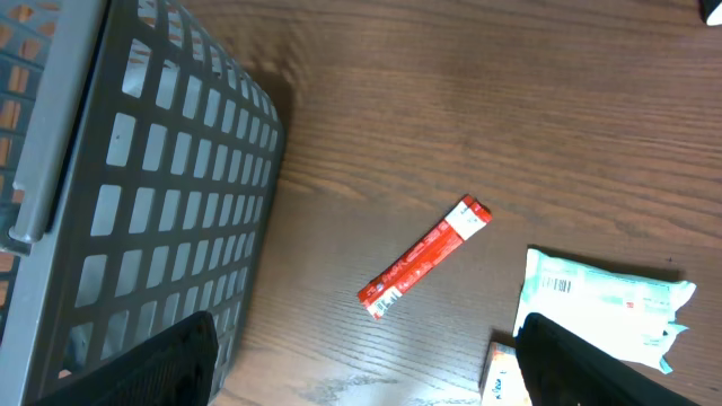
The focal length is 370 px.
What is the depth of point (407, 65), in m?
0.391
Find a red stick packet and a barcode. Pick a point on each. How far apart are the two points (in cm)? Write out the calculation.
Red stick packet: pixel (467, 219), depth ≈ 36.4 cm
Barcode: pixel (555, 283), depth ≈ 33.5 cm
Offset across the image ≈ 9.4 cm
Depth offset = 36.4 - 33.5 = 2.9 cm
Straight-line distance = √(offset across the image² + depth offset²) = √(9.4² + 2.9²) = 9.8 cm
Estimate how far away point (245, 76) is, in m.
0.298
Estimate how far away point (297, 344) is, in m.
0.407
